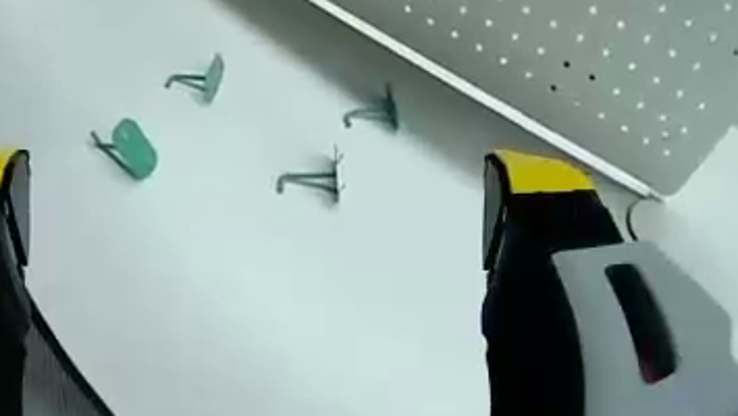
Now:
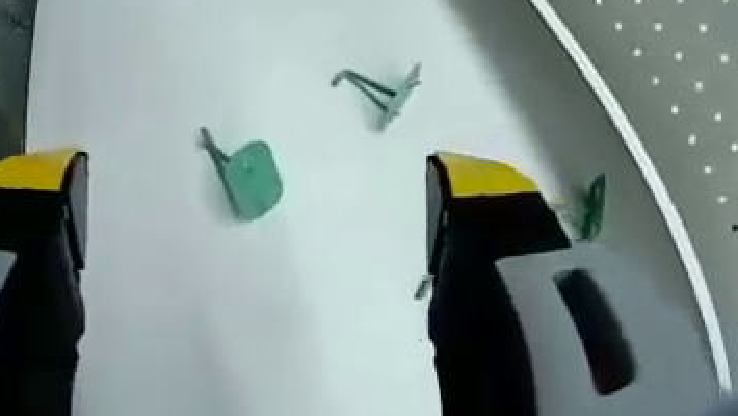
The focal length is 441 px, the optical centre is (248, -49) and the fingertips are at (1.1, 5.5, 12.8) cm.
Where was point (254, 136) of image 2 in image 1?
[121, 117]
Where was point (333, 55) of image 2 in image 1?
[161, 67]
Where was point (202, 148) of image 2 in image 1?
[95, 147]
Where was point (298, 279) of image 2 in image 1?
[190, 207]
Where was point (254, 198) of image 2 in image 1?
[141, 163]
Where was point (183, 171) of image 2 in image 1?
[87, 164]
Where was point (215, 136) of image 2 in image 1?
[100, 135]
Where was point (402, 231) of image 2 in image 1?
[249, 159]
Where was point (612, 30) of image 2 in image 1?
[380, 0]
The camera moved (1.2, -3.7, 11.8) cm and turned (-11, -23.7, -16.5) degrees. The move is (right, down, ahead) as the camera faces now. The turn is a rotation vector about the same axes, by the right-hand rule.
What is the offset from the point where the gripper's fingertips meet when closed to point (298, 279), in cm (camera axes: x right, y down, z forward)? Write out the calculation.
Match in image 1: (190, 207)
Lens distortion: too large to triangulate
Depth ≈ 15.8 cm
Right of the camera ≈ 2.2 cm
Down from the camera ≈ 14.9 cm
Offset = (right, down, depth) − fingertips = (2.2, 14.9, 15.8) − (1.1, 5.5, 12.8) = (1.1, 9.4, 3.0) cm
Would the fingertips close on that exact spot? no
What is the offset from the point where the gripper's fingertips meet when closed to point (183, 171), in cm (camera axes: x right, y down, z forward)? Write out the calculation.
Match in image 1: (87, 164)
Lens distortion: large, but it mostly cancels out here
With the camera's turn undone = (87, 164) rotated by (11, 23.7, 16.5) degrees = (243, 34)
Disparity in y = 34 − 171 = -137 px
Pixels from centre = 34 − (-49) = 83 px
Depth = (focal length × move down − pixels from centre × move ahead) / disparity = (441 × (-3.7) − 83 × 11.8) / (-137) = (-1631.7 − 979.4) / (-137) = -2611.1 / (-137) = 19.1 cm
Right of the camera ≈ -3.1 cm
Down from the camera ≈ 10.6 cm
Offset = (right, down, depth) − fingertips = (-3.1, 10.6, 19.1) − (1.1, 5.5, 12.8) = (-4.2, 5.1, 6.3) cm
Would the fingertips close on that exact spot? no
